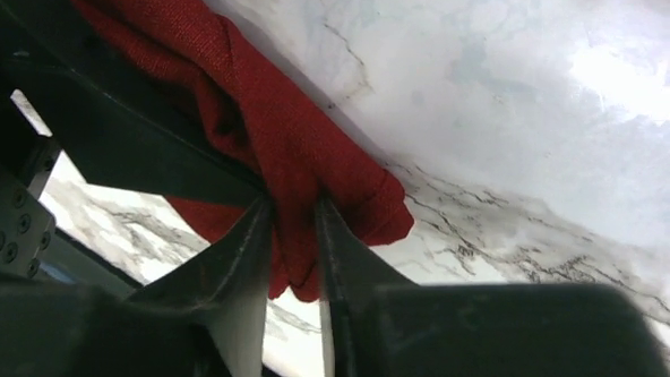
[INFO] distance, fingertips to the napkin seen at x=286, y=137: 1.0 inches.
